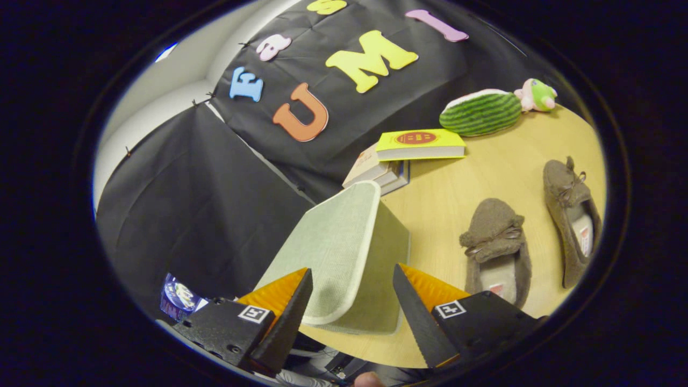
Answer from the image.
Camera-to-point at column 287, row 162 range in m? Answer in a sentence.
In this image, the depth of the point at column 287, row 162 is roughly 1.042 m.
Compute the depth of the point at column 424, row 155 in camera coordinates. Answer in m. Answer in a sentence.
The depth at the point at column 424, row 155 is 0.453 m.
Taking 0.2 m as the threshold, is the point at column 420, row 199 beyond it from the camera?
yes
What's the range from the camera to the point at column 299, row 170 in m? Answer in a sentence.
The camera is separated from the point at column 299, row 170 by 1.071 m.
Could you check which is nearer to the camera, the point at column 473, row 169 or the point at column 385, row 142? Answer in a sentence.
Between the point at column 473, row 169 and the point at column 385, row 142, the one closer to the camera is the point at column 473, row 169.
